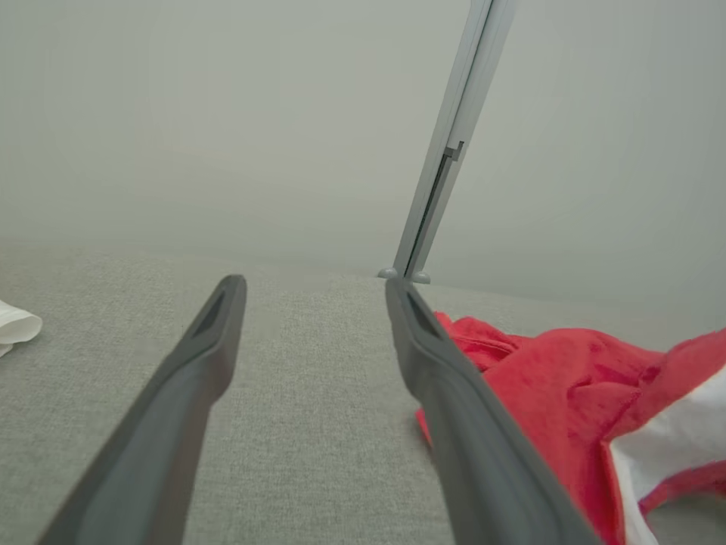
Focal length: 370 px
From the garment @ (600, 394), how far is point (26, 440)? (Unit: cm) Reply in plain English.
It's about 32.7 cm.
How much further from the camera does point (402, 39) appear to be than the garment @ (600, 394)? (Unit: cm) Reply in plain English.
Roughly 31.8 cm farther from the camera.
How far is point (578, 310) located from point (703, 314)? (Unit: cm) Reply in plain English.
Close to 68.9 cm.
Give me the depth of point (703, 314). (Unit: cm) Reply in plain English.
Approximately 91.9 cm.
